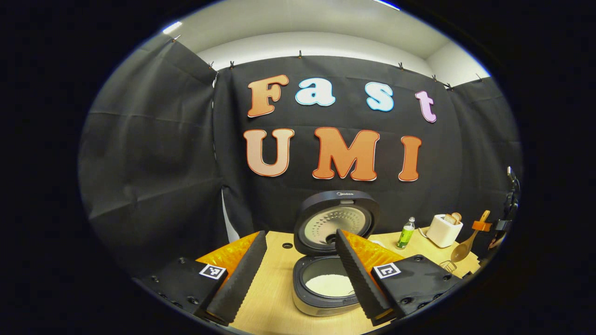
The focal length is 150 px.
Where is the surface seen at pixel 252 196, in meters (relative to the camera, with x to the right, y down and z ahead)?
(-0.307, 0.210, 0.946)

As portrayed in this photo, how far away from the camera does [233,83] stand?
864 mm

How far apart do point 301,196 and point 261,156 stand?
1.184 ft

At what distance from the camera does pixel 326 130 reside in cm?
79.7

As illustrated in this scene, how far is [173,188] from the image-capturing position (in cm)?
53.3

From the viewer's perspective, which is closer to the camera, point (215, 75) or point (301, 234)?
point (301, 234)

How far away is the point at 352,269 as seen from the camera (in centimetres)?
8.2

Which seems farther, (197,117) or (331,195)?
(197,117)

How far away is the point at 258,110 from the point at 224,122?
0.872ft

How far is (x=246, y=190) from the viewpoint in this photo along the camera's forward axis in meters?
0.97

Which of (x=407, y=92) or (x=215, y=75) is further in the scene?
(x=215, y=75)

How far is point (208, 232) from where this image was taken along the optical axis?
745 mm

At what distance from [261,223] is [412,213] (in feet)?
3.42

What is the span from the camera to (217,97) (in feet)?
2.87

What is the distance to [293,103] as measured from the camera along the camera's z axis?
2.700 ft

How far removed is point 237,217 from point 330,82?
1.23 meters

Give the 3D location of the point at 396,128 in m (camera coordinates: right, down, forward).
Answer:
(0.590, -0.279, 0.722)
